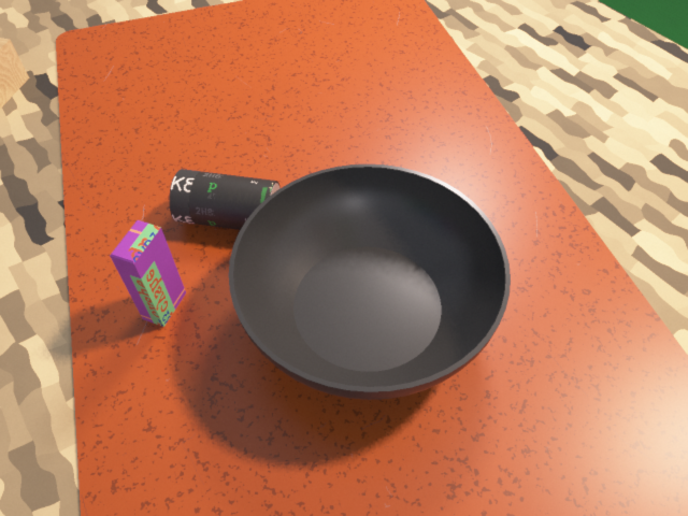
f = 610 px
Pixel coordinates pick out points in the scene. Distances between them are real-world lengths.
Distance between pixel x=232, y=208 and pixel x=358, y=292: 90 millimeters
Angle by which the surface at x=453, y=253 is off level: 46°
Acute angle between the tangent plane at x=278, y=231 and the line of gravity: 33°
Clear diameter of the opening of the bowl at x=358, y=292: 137 millimeters
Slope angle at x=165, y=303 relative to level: 90°
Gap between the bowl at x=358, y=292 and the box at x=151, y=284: 35 millimeters
